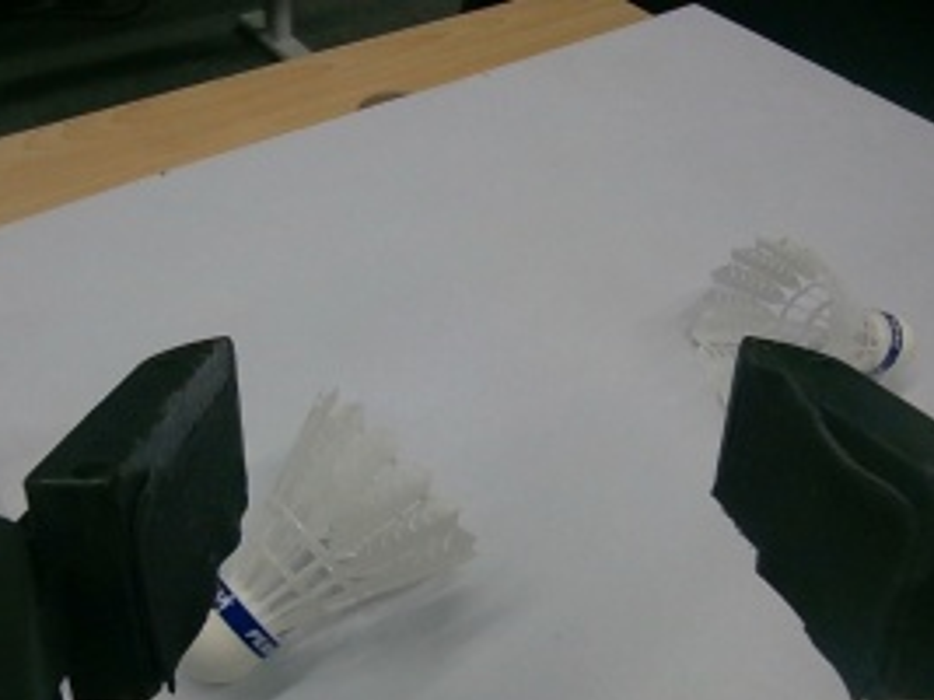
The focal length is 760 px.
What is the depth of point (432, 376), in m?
0.288
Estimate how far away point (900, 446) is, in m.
0.077
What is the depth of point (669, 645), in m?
0.227
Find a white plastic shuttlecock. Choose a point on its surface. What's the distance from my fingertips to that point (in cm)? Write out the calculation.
Where the fingertips would meet: pixel (498, 433), depth ~ 11.2 cm
White plastic shuttlecock: pixel (778, 299), depth ~ 29.5 cm
Forward = object depth - fingertip depth = 29.5 - 11.2 = 18.3 cm
Right of the fingertips ~ 12.6 cm
Down from the fingertips ~ -4.9 cm
Distance = sqrt(forward**2 + right**2 + down**2) = sqrt(18.3**2 + 12.6**2 + (-4.9)**2) = 22.8 cm
